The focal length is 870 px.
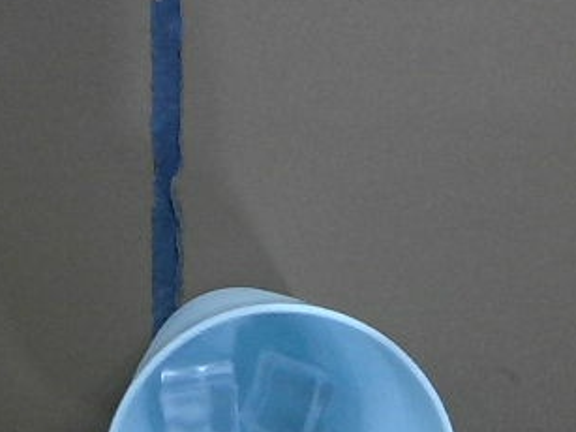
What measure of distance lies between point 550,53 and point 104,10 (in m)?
0.139

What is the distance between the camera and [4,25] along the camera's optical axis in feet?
0.823

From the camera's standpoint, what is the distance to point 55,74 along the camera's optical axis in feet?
0.836

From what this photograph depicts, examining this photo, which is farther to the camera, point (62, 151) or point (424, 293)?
point (424, 293)

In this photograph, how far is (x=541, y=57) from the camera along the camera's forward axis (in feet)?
0.914

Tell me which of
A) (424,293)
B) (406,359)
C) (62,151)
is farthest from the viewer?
(424,293)

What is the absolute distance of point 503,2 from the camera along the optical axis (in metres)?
0.275

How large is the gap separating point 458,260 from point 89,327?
4.56 inches

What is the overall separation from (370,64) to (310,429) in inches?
4.35

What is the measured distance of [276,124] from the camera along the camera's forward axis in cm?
26.7

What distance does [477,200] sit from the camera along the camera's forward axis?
0.916 feet

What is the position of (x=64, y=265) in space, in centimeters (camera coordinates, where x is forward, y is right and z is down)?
(26.1, -6.8, 1.5)

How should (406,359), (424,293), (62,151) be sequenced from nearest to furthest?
(406,359), (62,151), (424,293)

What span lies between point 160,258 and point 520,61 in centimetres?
12.7

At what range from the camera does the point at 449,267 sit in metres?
0.280

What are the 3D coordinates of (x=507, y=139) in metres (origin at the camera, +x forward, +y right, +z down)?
(0.279, 0.067, -0.024)

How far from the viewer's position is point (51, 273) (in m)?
0.260

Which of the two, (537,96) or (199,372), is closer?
(199,372)

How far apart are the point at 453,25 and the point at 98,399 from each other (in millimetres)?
158

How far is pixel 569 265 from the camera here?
0.938 ft

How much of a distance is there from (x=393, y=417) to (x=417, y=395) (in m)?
0.025

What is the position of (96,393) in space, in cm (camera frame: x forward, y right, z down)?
(26.6, -5.8, 5.4)
